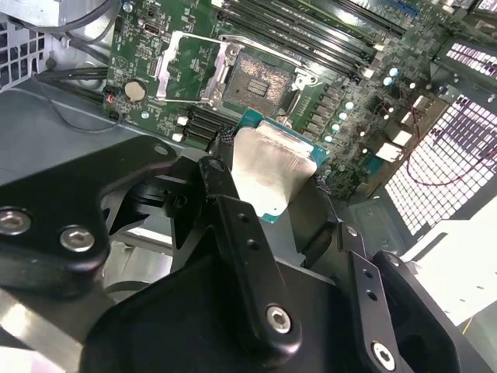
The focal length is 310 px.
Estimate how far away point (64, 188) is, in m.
0.07
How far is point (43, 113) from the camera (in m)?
0.29
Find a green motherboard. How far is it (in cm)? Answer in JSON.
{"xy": [335, 69], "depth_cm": 29.5}
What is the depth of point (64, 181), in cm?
7.2
